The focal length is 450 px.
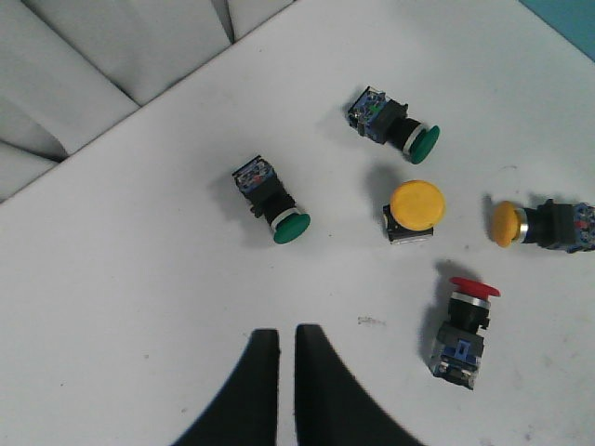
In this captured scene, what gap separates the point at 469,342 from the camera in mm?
343

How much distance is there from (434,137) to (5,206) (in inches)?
15.93

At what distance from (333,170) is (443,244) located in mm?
119

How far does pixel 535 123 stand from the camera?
16.42 inches

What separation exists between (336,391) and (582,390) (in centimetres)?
37.8

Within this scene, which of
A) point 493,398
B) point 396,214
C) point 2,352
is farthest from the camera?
point 2,352

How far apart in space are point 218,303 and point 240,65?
23.6cm

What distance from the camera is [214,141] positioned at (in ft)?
1.475

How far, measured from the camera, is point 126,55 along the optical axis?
1.292 ft

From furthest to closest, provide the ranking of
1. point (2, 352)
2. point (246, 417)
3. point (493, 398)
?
point (2, 352)
point (493, 398)
point (246, 417)

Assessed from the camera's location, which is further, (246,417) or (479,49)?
(479,49)

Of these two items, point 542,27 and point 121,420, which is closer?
point 121,420

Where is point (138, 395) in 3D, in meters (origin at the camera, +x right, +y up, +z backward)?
(-0.136, -0.164, -0.392)

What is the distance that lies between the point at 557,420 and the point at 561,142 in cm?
23.2

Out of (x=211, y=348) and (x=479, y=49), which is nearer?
(x=211, y=348)

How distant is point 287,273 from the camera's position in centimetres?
39.8

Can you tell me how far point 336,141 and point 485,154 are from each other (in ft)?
0.446

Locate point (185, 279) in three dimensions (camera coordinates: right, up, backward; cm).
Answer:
(-10.1, -6.9, -40.8)

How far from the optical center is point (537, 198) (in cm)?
40.1

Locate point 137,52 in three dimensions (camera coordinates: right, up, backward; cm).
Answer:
(-13.9, 12.9, -39.5)

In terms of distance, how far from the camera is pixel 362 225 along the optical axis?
412 mm

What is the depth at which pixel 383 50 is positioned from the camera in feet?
1.478

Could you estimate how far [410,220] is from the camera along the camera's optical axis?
331 millimetres
